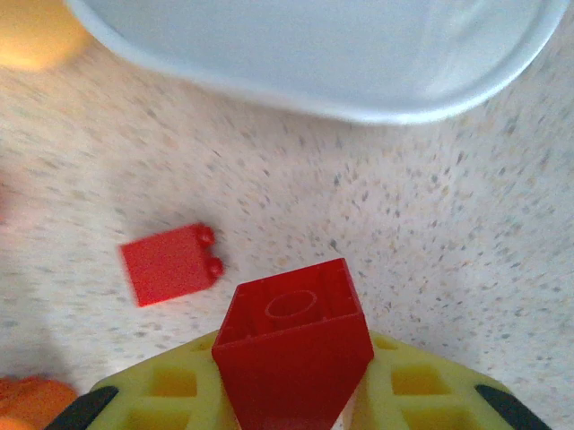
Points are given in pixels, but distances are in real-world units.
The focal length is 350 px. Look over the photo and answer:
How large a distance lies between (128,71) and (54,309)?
0.425ft

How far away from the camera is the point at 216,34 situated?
0.552 ft

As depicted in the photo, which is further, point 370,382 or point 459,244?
point 459,244

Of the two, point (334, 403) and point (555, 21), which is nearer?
point (334, 403)

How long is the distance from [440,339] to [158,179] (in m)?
0.16

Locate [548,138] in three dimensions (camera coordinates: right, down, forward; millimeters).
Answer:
(126, -39, 169)

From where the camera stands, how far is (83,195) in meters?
0.18

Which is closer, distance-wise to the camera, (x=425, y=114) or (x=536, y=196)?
(x=425, y=114)

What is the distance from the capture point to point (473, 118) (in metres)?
0.17

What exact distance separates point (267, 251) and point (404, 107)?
98mm

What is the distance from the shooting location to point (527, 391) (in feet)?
0.58

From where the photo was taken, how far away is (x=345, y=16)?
0.17m

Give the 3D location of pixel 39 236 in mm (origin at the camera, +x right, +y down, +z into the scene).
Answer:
(-130, 9, 181)

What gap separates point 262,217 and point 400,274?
0.07 meters

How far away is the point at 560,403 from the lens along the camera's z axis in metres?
0.18

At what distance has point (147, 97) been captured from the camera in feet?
0.57

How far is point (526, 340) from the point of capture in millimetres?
175
